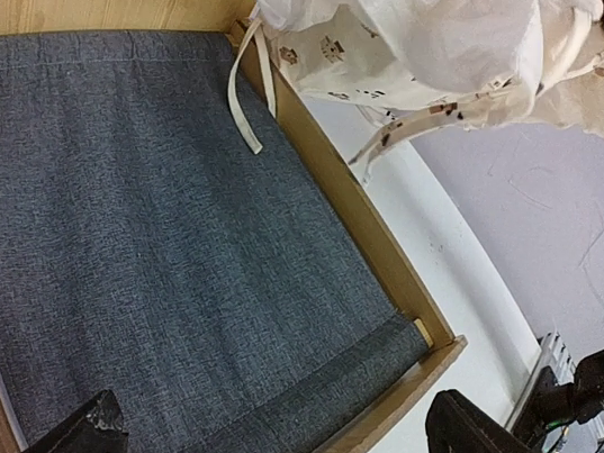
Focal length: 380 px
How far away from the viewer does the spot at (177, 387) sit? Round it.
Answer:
Looks like 0.23 m.
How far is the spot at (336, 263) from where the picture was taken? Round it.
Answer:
0.36 m.
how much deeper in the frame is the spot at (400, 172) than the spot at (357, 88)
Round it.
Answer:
About 0.32 m.
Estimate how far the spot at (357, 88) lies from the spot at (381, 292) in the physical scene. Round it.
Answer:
About 0.20 m.
